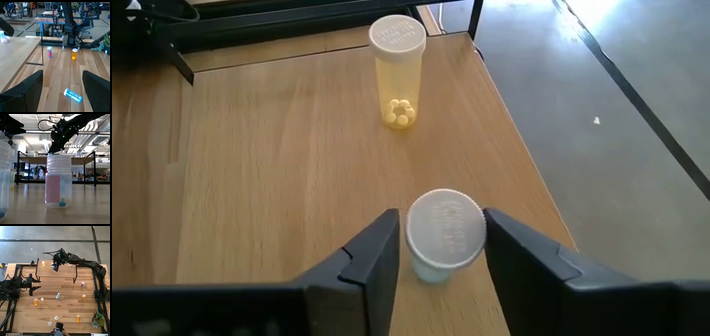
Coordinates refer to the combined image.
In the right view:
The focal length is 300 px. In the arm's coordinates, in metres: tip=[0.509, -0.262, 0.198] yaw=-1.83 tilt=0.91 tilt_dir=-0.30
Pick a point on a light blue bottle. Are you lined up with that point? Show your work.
Light blue bottle: at (440, 237)
Where the gripper would land if lowered straight down: (446, 220)
Error right in the image: about -0.003 m
Error up in the image: about -0.010 m
Image right, in the arm's axes = (cos(yaw), sin(yaw)) = (cos(-1.83), sin(-1.83)) = (-0.256, -0.967)
Image up, in the arm's axes = (-sin(yaw), cos(yaw)) = (0.967, -0.256)
Move = error right * image right + error up * image up = -0.003 * (-0.256, -0.967) + (-0.010) * (0.967, -0.256) = (-0.009, 0.005) m
Target = tip + move = (0.509, -0.262) + (-0.009, 0.005) = (0.500, -0.257) m
Length of the move = sqrt((-0.009)^2 + 0.005^2) = 0.010 m
Lined up (within 0.02 m)? 0.010 < 0.02, so yes
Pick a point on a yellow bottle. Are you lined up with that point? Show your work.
Yellow bottle: at (396, 69)
Where the gripper would land if lowered straight down: (446, 220)
Error right in the image: about -0.021 m
Error up in the image: about 0.076 m
Image right, in the arm's axes = (cos(yaw), sin(yaw)) = (cos(-1.83), sin(-1.83)) = (-0.256, -0.967)
Image up, in the arm's axes = (-sin(yaw), cos(yaw)) = (0.967, -0.256)
Move = error right * image right + error up * image up = -0.021 * (-0.256, -0.967) + 0.076 * (0.967, -0.256) = (0.079, 0.001) m
Target = tip + move = (0.509, -0.262) + (0.079, 0.001) = (0.588, -0.261) m
Length of the move = sqrt(0.079^2 + 0.001^2) = 0.079 m
Lined up (within 0.02 m)? 0.079 >= 0.02, so no
